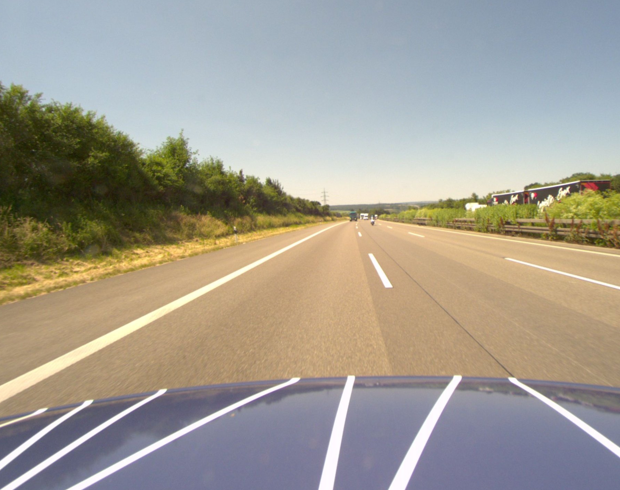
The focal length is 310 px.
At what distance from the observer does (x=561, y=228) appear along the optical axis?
1425 centimetres

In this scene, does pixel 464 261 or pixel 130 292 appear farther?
pixel 464 261

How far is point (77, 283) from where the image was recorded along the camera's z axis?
30.7 ft

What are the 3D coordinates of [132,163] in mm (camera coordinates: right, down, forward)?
(-11108, -5280, 21413)

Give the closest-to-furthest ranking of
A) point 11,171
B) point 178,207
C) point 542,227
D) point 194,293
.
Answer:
point 194,293, point 11,171, point 542,227, point 178,207

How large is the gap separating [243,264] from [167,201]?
1596 cm

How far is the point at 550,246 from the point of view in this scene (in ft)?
44.3

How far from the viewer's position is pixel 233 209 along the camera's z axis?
118 ft

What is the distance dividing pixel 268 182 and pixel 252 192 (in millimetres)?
17004

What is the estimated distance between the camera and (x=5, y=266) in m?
10.7

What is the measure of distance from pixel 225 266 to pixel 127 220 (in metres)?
8.58

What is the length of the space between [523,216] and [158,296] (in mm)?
19273

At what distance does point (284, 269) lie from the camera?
10459 mm

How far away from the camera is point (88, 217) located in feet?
50.2

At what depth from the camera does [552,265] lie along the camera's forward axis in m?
8.90

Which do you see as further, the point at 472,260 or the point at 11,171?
the point at 11,171

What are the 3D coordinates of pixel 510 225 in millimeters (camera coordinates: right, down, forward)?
(13105, -1252, 18857)

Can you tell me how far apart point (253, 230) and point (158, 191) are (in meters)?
11.5

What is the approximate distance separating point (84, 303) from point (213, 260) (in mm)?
6178

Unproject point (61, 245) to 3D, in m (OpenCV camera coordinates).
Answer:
(-8.66, -0.06, 12.56)

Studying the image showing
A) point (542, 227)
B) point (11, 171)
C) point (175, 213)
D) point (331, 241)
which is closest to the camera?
point (11, 171)

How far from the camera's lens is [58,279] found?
35.6 ft

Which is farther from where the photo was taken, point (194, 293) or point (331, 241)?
point (331, 241)
